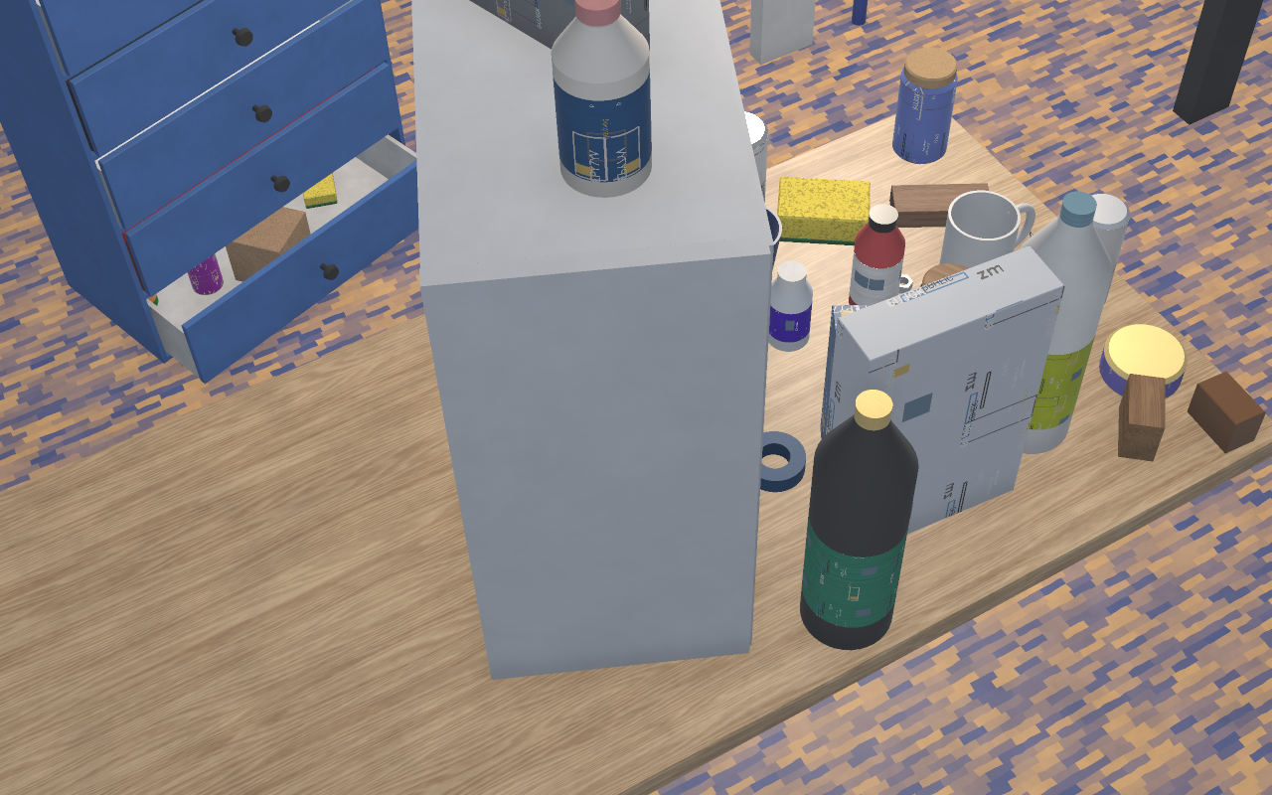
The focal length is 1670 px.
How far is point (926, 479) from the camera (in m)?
1.582
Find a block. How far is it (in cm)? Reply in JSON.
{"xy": [1225, 411], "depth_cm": 167.2}
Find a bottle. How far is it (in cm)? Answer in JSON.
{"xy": [858, 526], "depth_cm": 140.9}
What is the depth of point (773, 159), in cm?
305.0
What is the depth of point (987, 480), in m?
1.637
